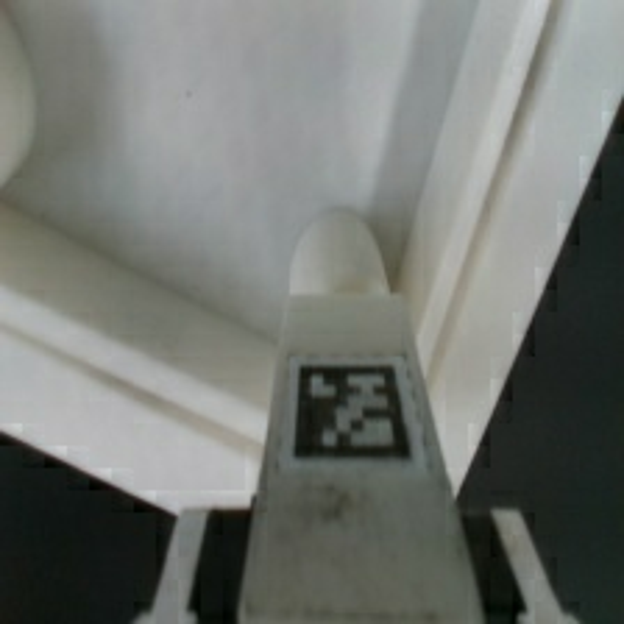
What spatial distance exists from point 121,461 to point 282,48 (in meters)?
0.085

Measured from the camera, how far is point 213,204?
5.47 inches

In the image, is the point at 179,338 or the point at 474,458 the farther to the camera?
the point at 474,458

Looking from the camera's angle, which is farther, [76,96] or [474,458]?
[474,458]

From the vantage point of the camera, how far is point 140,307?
134 millimetres

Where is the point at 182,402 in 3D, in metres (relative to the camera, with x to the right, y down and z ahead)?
(-0.040, 0.016, 0.130)

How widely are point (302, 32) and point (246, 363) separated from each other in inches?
2.35

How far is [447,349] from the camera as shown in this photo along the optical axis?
129 mm

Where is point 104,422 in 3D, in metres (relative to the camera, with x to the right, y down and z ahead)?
(-0.063, 0.019, 0.131)

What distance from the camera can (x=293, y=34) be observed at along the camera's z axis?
12.7cm

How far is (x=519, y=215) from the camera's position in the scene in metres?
0.119

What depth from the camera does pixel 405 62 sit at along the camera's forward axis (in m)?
0.131

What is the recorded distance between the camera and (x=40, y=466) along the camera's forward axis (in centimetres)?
16.6

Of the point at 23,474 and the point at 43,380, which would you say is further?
the point at 23,474

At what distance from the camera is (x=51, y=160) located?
132 mm

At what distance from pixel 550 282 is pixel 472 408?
4.7 centimetres

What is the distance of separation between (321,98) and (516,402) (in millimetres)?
101

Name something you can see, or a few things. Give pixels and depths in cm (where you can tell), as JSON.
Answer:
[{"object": "leg", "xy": [349, 419]}, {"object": "panel", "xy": [196, 140], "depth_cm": 13.3}]
